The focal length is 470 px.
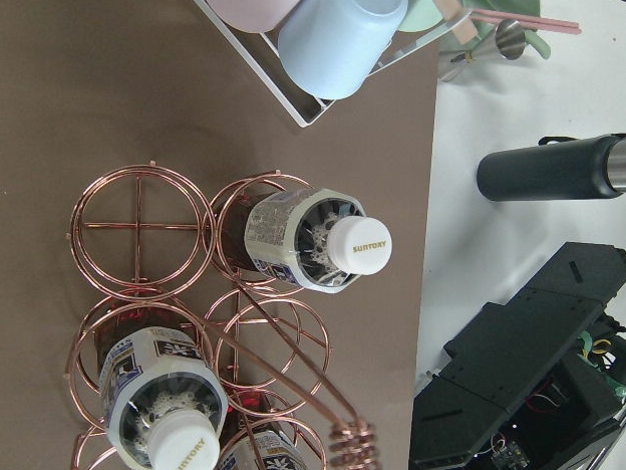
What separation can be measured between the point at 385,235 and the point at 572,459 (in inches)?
16.50

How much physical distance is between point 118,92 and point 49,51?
0.188 ft

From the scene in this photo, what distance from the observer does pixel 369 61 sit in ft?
1.103

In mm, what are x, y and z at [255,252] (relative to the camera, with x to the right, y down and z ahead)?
(-39, 12, 314)

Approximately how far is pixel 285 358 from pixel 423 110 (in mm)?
299

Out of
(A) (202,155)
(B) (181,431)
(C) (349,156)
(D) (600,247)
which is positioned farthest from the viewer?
(D) (600,247)

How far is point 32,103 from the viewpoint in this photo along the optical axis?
14.36 inches

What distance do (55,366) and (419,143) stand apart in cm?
40.6

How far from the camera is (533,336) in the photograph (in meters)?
0.575

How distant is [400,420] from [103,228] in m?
0.362

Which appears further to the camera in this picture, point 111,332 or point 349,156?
point 349,156

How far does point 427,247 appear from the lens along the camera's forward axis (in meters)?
0.642

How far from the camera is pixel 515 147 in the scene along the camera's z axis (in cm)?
69.4

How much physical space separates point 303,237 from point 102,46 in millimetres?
255

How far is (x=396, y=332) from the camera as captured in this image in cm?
50.5

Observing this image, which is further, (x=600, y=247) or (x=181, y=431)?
(x=600, y=247)

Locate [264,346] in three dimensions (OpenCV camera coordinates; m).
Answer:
(-0.047, 0.108, 0.448)

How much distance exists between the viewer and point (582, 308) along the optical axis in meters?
0.570

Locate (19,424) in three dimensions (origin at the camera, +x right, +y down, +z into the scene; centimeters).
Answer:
(-23.5, 15.1, 36.9)

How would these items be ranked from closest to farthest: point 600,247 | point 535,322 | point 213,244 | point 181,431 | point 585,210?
point 181,431 → point 213,244 → point 535,322 → point 600,247 → point 585,210

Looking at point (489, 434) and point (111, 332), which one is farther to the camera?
point (489, 434)

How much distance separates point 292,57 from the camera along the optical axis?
348 millimetres

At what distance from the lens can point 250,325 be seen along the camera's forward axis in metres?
0.441
